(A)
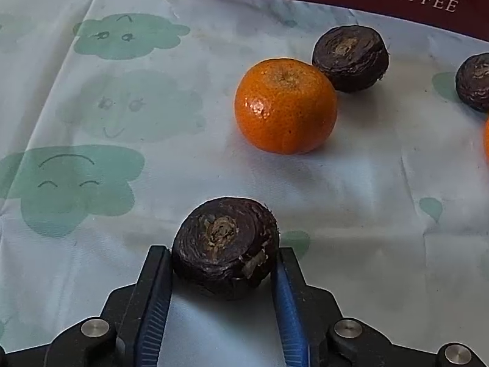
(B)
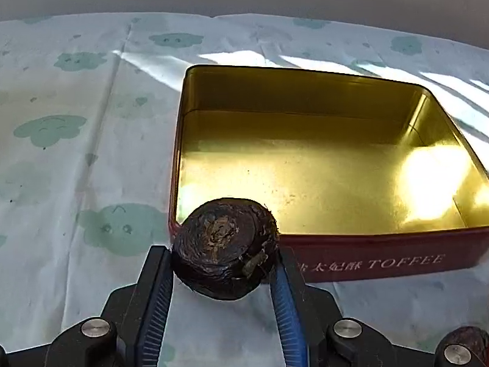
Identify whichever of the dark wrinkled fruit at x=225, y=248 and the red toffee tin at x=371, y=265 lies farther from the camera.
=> Ranking the dark wrinkled fruit at x=225, y=248 and the red toffee tin at x=371, y=265 by depth, the farther comes out as the red toffee tin.
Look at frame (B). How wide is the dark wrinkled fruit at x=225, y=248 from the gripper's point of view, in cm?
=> A gripper closing on the dark wrinkled fruit at x=225, y=248 needs an opening of about 3 cm.
